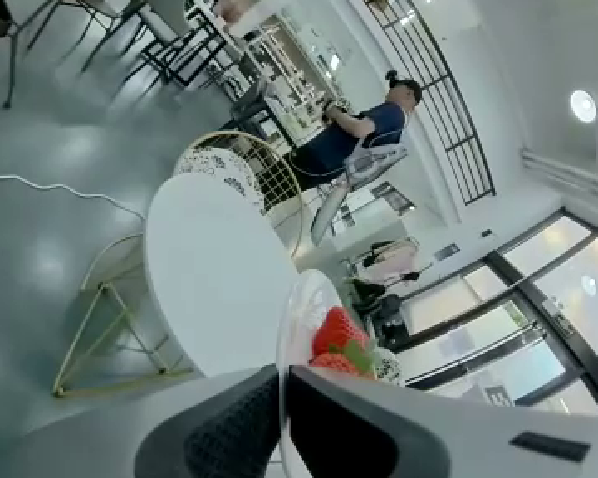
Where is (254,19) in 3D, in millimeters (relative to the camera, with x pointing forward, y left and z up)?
(3530, 691, 3831)

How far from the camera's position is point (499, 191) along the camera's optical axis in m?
4.74

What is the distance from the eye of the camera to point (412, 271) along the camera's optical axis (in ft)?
14.52

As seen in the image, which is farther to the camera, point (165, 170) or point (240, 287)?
point (165, 170)

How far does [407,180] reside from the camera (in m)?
5.35

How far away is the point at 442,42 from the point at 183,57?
173.33 inches

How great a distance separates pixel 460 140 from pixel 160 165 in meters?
5.32

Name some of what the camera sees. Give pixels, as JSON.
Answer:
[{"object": "plate", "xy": [306, 341]}, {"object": "distance", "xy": [351, 130]}]

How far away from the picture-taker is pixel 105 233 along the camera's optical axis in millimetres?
877

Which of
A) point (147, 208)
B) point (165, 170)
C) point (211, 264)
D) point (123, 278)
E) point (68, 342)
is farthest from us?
point (165, 170)

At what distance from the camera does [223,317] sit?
1.163 feet

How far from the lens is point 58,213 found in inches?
27.97

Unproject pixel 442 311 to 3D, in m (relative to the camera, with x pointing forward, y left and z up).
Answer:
(3.975, -2.490, -1.227)

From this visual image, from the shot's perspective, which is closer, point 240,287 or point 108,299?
point 240,287

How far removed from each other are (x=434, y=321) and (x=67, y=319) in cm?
465.5

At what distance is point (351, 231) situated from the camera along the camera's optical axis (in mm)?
5495

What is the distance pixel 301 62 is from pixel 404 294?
4.74 metres

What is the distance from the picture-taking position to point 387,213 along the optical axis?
537.8 cm
